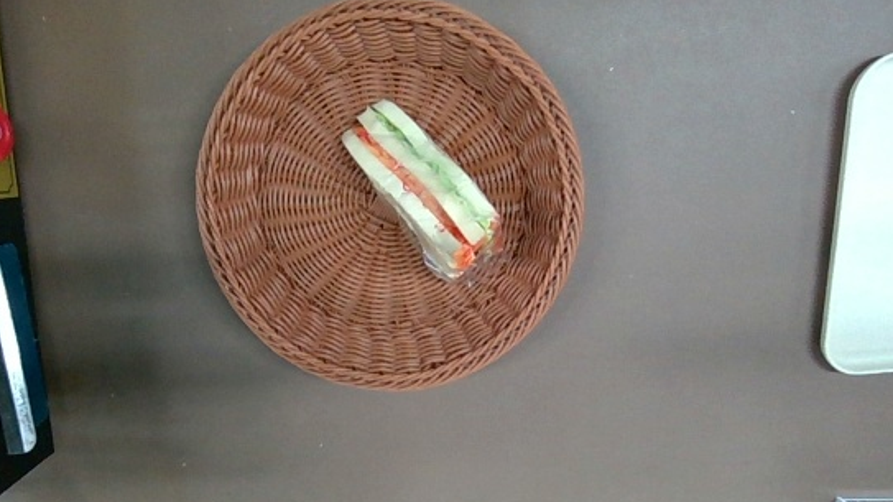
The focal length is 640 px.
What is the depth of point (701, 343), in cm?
56.6
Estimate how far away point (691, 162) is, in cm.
51.9
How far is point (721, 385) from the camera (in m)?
0.578
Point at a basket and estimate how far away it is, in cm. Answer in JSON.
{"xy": [313, 260], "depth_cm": 53.7}
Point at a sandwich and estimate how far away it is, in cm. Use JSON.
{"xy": [433, 195], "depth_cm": 43.3}
